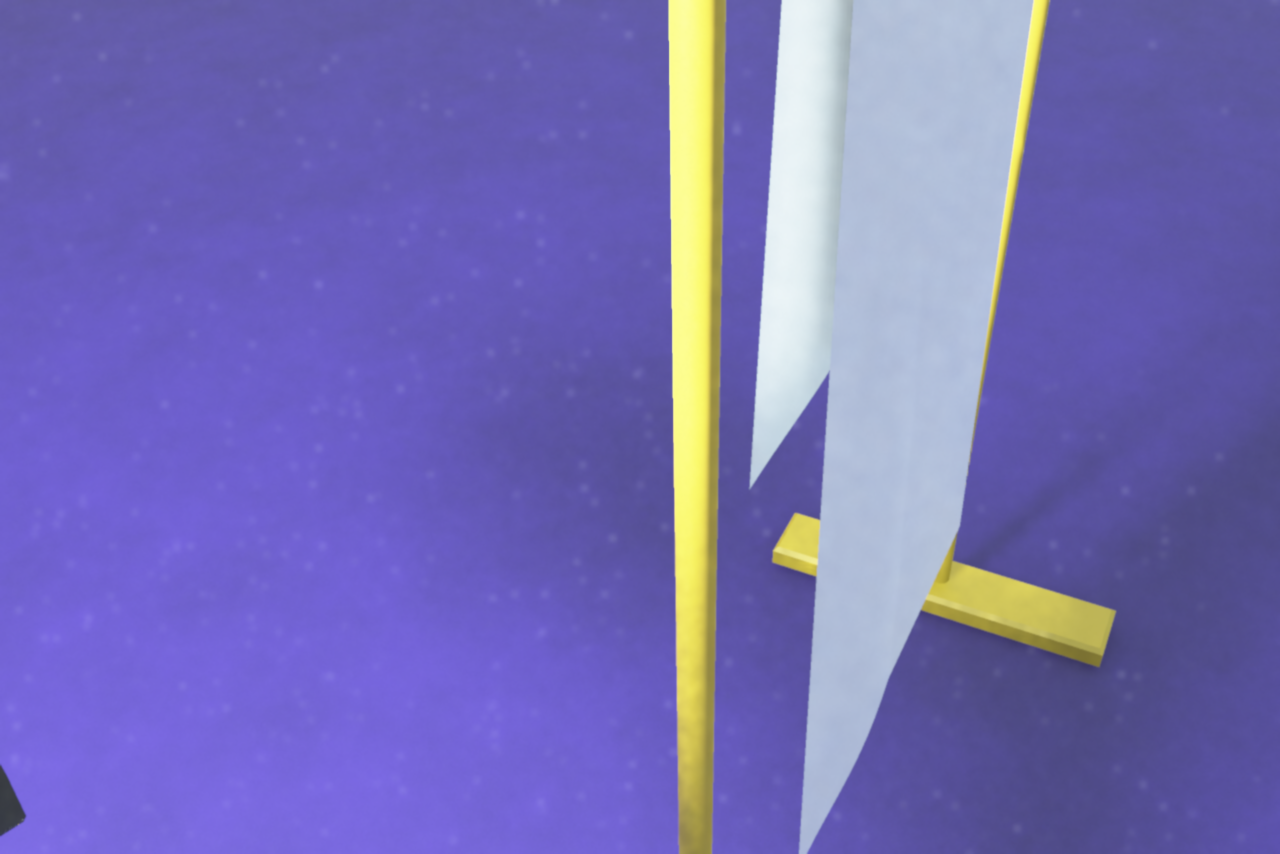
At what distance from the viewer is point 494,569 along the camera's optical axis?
0.682 m

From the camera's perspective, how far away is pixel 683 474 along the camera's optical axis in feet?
0.858

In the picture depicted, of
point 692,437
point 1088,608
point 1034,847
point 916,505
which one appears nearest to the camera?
point 692,437

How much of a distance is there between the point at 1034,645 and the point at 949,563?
0.053 m

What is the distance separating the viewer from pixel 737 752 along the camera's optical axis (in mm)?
593

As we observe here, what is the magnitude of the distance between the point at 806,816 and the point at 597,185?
626mm

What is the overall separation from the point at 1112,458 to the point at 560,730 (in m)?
0.339

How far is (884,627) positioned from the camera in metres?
0.453

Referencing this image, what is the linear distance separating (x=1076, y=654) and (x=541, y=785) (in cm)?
25.0

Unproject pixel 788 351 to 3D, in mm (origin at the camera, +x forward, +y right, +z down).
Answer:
(337, 37, -19)

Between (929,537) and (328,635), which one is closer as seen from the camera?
(929,537)

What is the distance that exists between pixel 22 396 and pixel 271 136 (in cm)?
32.6

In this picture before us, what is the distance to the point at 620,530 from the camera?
2.301ft

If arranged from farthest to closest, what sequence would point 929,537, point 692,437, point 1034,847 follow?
point 1034,847, point 929,537, point 692,437

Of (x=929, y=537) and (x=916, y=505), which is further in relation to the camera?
(x=929, y=537)

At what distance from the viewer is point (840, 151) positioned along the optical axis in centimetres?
32.6

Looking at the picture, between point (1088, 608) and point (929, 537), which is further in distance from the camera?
point (1088, 608)

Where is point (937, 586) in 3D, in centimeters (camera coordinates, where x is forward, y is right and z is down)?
(64.9, 14.2, 7.6)

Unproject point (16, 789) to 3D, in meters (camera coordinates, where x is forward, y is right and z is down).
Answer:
(0.588, -0.269, 0.156)

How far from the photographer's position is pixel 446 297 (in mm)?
868

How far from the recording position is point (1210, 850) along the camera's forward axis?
0.551 meters

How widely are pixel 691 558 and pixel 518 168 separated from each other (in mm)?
756

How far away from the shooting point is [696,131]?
21.4 centimetres
